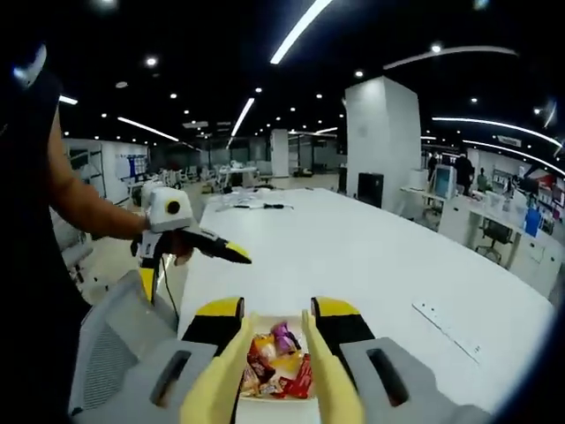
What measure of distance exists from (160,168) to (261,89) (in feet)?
15.228

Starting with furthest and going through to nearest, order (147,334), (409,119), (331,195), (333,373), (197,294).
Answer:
(409,119)
(331,195)
(197,294)
(147,334)
(333,373)

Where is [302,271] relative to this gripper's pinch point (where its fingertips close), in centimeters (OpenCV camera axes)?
(6.2, 11.9, 44.4)

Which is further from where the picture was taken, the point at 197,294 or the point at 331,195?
the point at 331,195

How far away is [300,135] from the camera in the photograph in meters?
5.818

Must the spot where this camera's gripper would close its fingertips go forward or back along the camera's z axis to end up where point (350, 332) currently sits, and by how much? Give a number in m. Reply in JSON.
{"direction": "back", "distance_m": 0.061}

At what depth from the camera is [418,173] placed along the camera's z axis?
6.448 ft

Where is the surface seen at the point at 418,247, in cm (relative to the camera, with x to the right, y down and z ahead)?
(61.5, 13.7, 64.6)

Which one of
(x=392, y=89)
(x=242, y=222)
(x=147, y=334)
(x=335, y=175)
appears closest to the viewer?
(x=147, y=334)

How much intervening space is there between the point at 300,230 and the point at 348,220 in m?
0.323

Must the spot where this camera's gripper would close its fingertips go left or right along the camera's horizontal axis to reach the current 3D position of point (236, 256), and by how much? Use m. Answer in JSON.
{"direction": "left", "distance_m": 0.080}

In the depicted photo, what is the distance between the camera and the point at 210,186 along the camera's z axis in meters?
5.411

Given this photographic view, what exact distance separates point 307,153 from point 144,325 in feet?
20.625

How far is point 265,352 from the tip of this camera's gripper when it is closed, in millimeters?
241

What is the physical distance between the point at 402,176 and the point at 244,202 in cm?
253.8

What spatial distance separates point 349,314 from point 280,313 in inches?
14.77

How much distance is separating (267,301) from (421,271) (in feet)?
1.733

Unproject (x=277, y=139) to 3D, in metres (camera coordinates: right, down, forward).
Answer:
(-0.053, -2.578, 5.842)

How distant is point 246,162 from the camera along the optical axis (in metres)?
6.180

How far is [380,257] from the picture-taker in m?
0.614

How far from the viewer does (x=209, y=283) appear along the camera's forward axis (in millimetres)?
506

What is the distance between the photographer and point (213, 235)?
0.304m

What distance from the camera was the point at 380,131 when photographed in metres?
2.346

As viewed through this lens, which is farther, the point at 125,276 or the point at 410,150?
the point at 410,150

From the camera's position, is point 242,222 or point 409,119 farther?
point 409,119

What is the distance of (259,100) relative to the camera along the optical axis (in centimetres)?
411.9

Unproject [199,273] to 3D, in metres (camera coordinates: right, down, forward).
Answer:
(-0.262, 0.186, 0.553)
